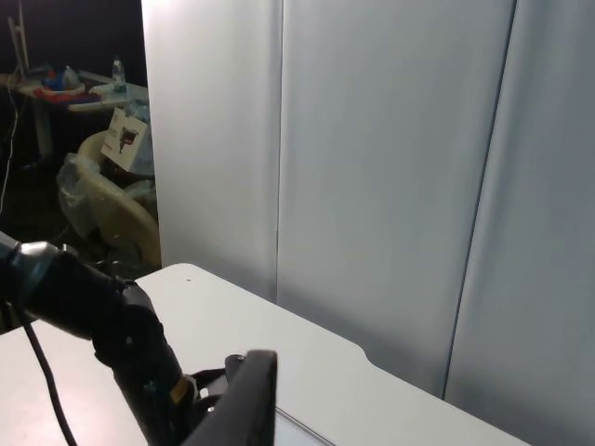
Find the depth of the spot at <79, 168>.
217.1cm.
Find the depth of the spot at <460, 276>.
88.2cm.
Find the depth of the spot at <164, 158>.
133.5cm.
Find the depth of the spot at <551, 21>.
69.6cm.
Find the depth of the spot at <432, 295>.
92.8cm.
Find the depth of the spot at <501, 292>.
84.3cm.
